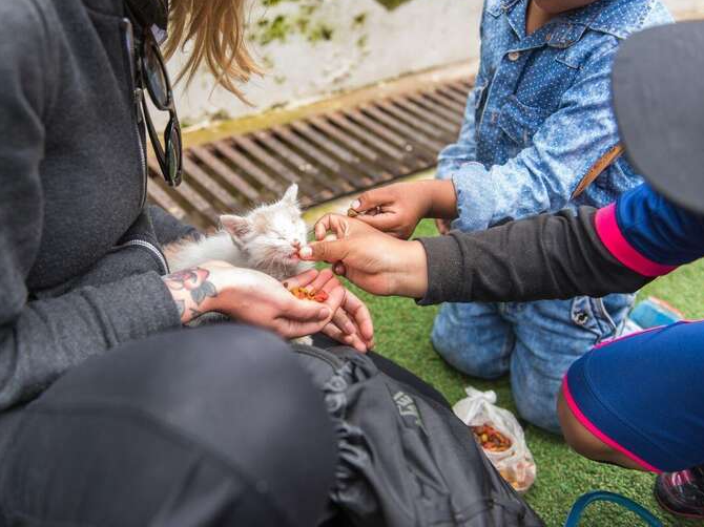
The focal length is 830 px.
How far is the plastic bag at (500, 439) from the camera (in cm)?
79.8
